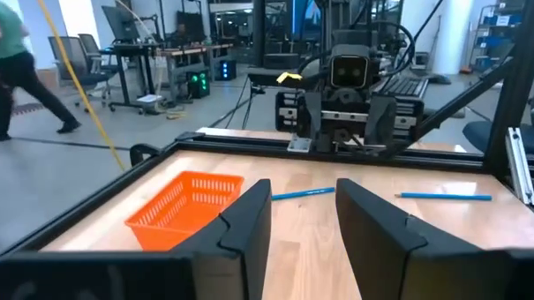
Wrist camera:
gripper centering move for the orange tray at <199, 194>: Left by 15.0 cm / down by 19.3 cm.
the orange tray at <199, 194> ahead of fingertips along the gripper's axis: 33.1 cm.
